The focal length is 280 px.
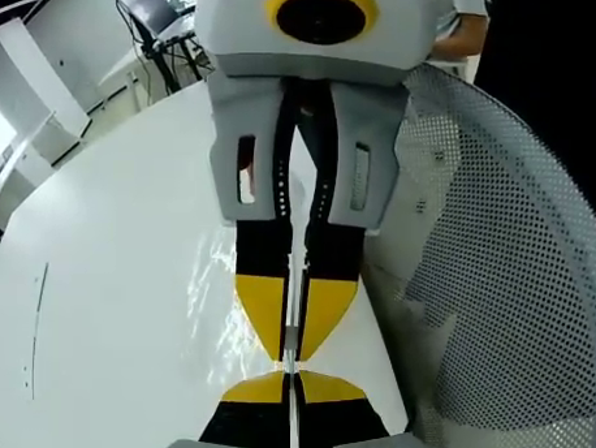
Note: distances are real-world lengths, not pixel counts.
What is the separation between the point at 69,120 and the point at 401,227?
4.27 m

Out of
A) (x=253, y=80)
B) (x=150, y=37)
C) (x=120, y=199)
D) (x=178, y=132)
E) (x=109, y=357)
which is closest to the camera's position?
(x=253, y=80)

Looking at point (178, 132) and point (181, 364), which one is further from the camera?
point (178, 132)

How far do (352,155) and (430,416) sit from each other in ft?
0.73

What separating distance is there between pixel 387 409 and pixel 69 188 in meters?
0.84

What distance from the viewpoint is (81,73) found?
2914mm

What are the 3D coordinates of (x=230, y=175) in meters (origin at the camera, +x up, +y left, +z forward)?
(0.022, 0.030, 0.120)

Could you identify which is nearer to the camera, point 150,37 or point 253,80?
point 253,80

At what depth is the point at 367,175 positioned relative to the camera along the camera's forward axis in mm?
115

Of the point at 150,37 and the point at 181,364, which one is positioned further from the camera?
the point at 150,37

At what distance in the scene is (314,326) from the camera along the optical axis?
0.13 metres

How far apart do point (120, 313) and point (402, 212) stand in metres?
0.36

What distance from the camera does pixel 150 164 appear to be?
46.9 cm

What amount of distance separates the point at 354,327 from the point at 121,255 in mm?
343

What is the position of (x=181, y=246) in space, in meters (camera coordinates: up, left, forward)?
(-0.028, 0.150, 0.333)

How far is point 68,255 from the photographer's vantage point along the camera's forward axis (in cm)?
39.6

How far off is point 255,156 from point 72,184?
2.473 feet

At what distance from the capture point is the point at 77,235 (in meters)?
0.42

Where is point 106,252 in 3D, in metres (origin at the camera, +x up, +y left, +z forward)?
(-0.040, 0.313, 0.369)

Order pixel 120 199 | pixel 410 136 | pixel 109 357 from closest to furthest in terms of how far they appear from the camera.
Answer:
pixel 410 136, pixel 109 357, pixel 120 199

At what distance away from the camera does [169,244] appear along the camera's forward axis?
0.34 meters

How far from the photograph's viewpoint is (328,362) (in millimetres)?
220

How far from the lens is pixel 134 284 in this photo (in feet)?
1.04
